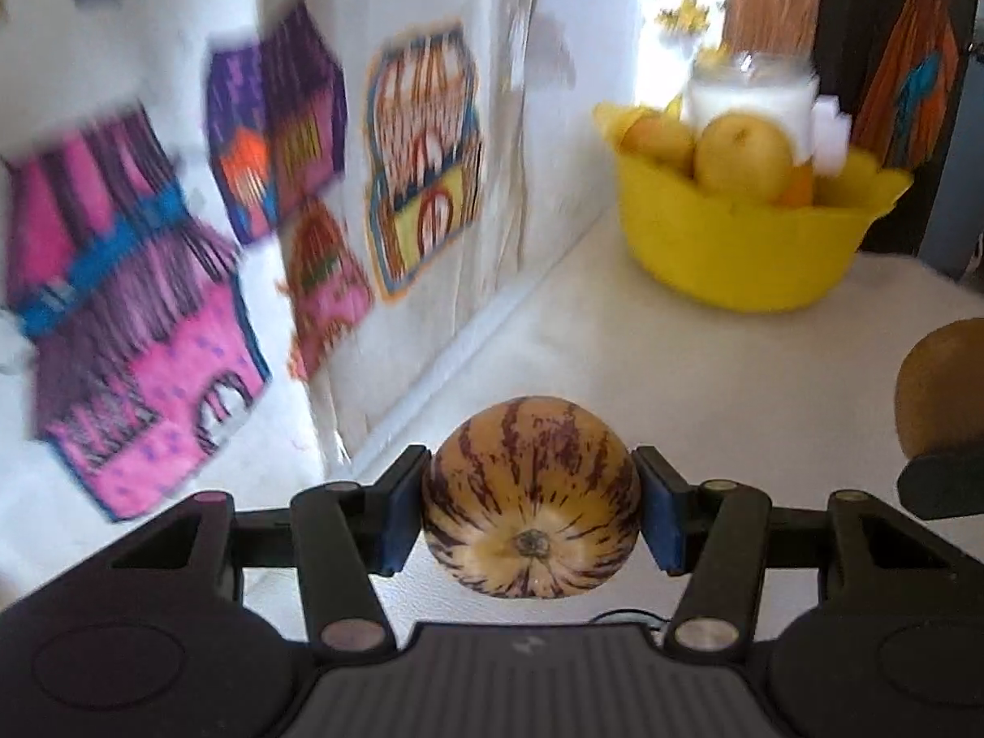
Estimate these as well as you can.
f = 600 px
How much is the width of the striped melon?
4.8 centimetres
Distance of the desk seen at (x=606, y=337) from the lens?
35.9 centimetres
depth of the yellow bowl
33.8 centimetres
Range to the striped melon?
12.1 centimetres
